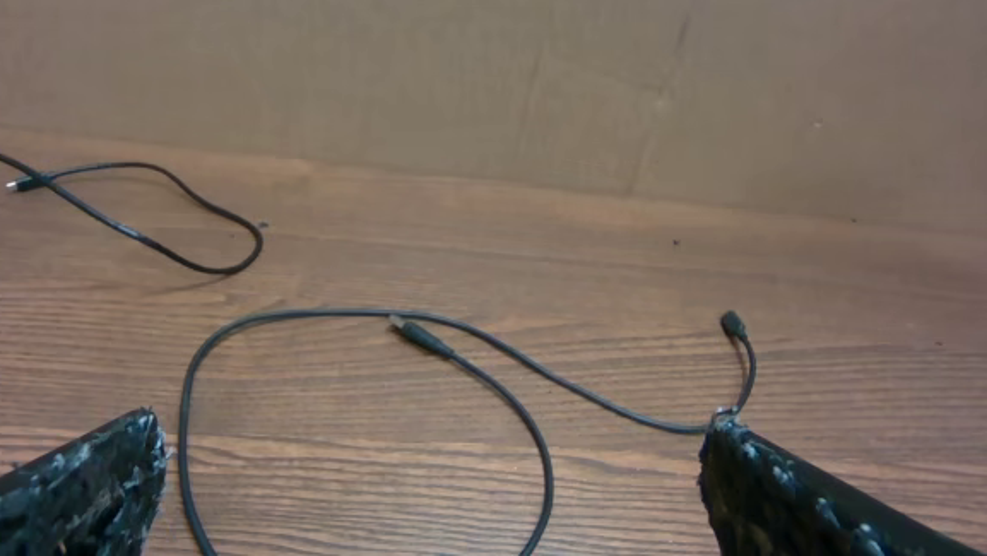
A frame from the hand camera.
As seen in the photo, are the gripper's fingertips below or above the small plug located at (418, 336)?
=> below
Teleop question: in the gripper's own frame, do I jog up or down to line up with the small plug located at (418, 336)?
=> down
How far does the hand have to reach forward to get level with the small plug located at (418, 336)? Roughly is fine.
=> 24 centimeters
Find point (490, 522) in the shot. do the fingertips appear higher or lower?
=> higher
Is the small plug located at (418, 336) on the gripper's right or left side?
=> left
